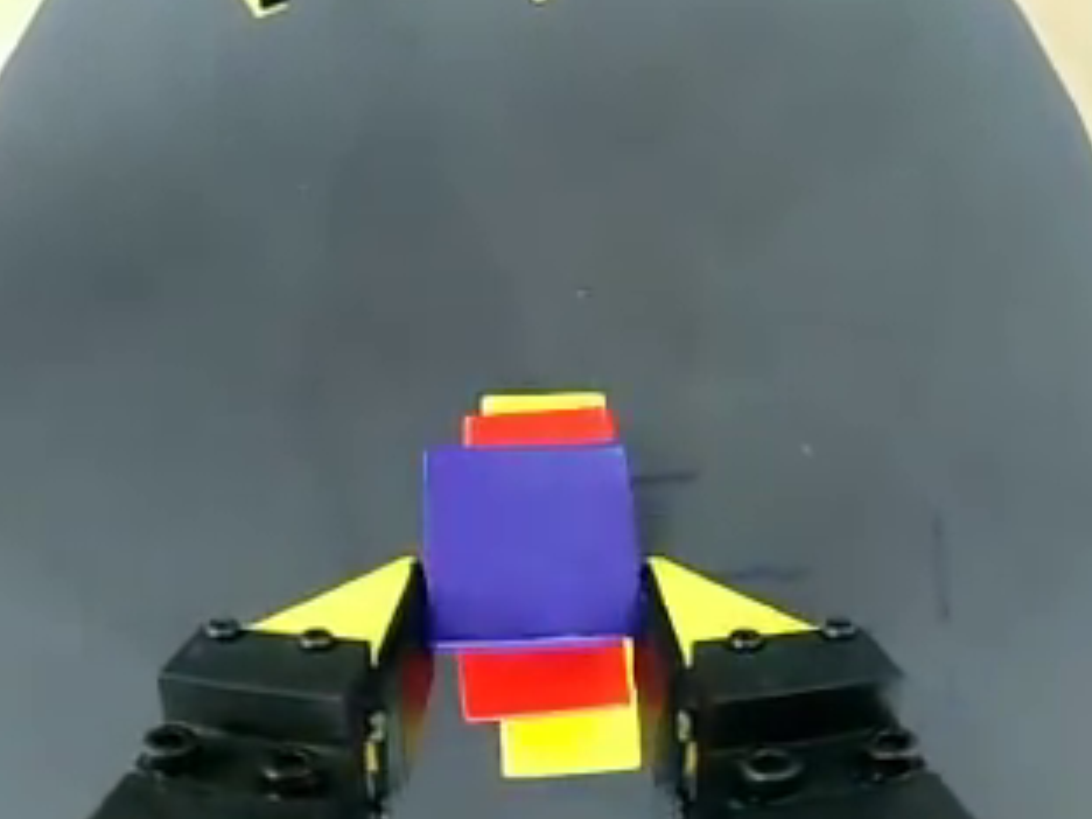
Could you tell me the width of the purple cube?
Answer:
29 millimeters.
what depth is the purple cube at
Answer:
96 millimeters.
